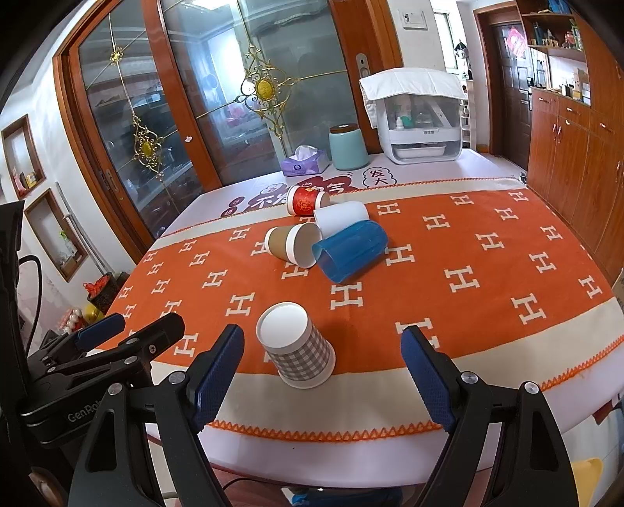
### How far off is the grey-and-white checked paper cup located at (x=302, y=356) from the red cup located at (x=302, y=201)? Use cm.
They're about 36cm apart.

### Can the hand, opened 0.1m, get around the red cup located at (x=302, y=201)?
yes

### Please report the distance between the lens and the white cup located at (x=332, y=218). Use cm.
Looks like 41cm.

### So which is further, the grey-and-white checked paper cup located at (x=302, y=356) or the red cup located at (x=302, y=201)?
That would be the red cup.

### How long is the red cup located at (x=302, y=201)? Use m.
I make the red cup located at (x=302, y=201) about 0.09m.

